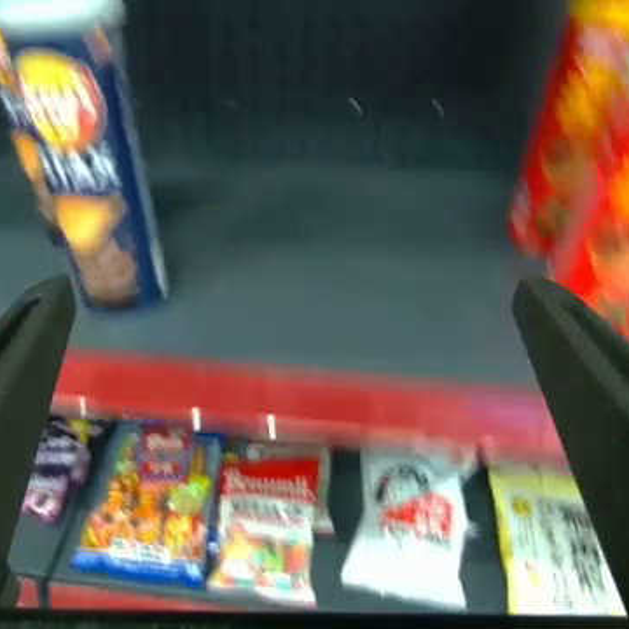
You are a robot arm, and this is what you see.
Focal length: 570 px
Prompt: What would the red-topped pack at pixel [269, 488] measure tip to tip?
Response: About 16.5 centimetres.

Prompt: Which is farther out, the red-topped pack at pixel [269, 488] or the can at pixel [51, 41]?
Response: The red-topped pack.

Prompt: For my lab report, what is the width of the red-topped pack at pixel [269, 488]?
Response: About 11.6 centimetres.

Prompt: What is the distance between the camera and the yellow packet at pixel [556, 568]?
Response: About 68.7 centimetres.

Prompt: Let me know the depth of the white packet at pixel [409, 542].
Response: About 69.3 centimetres.

